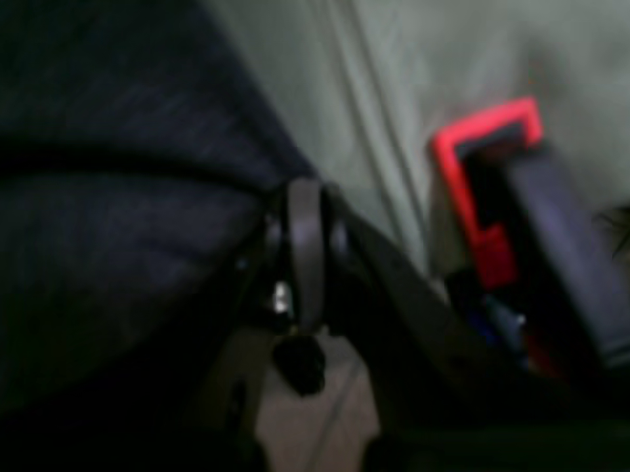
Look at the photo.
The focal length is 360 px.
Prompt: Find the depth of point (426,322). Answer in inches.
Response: About 2.6 in.

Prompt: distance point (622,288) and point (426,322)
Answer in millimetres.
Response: About 91 mm.

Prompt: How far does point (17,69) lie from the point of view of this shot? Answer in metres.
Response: About 0.119 m.

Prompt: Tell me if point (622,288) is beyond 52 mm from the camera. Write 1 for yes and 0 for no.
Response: 1

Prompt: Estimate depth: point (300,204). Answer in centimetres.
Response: About 10.1 cm.

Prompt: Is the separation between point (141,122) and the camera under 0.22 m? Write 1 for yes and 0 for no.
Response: 1

